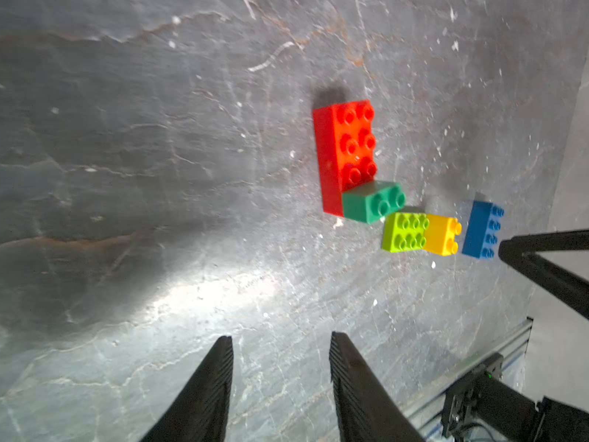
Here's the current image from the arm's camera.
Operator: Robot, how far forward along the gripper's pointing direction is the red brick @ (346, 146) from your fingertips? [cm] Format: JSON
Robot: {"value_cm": 8.1}
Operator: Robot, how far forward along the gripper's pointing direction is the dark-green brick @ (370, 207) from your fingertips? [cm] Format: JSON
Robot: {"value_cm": 6.3}
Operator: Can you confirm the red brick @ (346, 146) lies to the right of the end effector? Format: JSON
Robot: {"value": true}
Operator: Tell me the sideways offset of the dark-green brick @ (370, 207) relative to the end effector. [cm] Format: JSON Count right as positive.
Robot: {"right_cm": 5.0}
